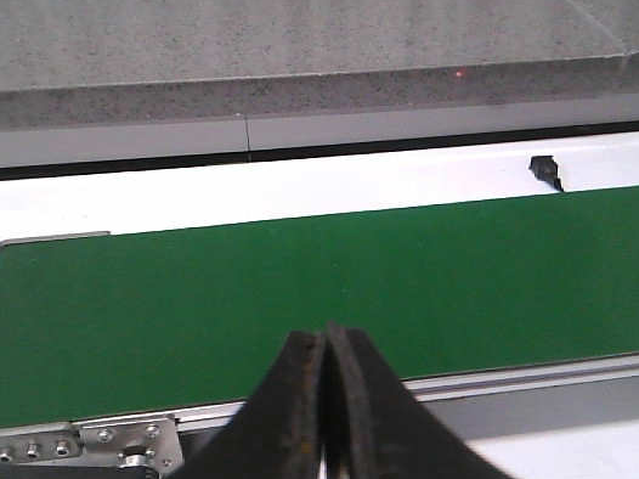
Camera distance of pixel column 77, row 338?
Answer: 360 mm.
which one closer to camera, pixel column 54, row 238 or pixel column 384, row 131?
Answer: Pixel column 54, row 238.
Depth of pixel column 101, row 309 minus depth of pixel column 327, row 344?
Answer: 270 mm.
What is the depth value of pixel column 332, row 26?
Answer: 636 mm.
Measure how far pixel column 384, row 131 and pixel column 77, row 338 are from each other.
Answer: 377 mm.
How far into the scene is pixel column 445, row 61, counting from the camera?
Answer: 571 mm.
